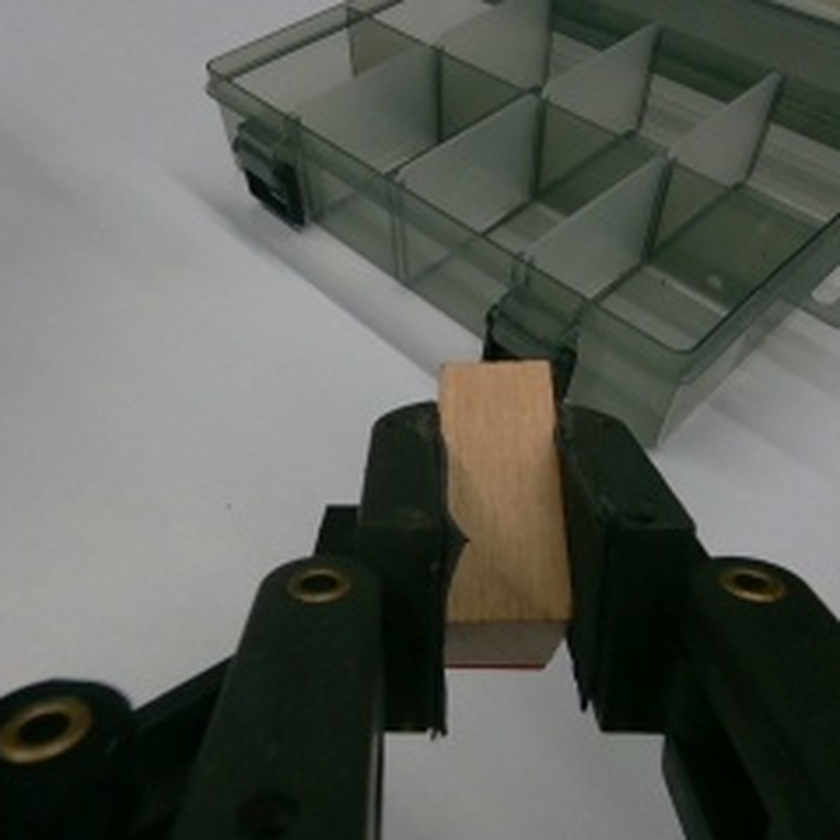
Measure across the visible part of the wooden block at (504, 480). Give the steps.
Real span ≈ 3.5 cm
Edges: (503, 365), (508, 666)
Span in pixels = √((508 − 503)² + (666 − 365)²) = 301 px
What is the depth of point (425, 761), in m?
0.159
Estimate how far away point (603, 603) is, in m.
0.072
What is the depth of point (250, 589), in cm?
18.4
